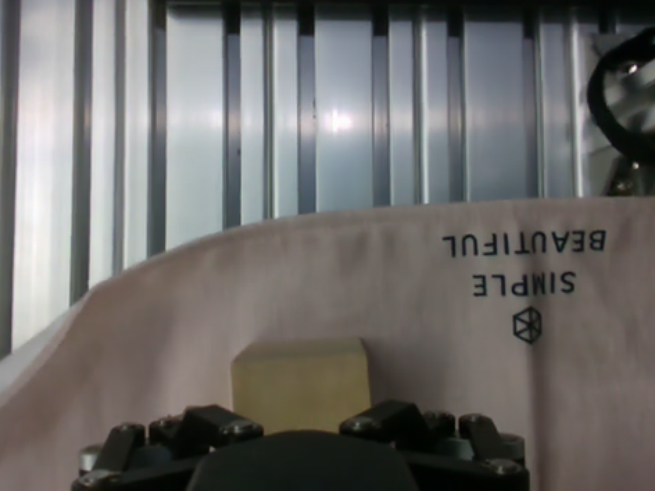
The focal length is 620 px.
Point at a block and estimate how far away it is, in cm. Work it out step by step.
Pixel: (300, 380)
Endpoints: (234, 390), (368, 383)
Span in pixels = sqrt((368 - 234)**2 + (390 - 383)**2) = 134 px
Real span ~ 5.7 cm
Depth = focal length * real span / span in pixels = 620 * 5.7 / 134 = 26.4 cm
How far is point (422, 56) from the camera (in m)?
0.34
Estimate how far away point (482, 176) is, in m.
0.33
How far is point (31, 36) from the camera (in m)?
0.34
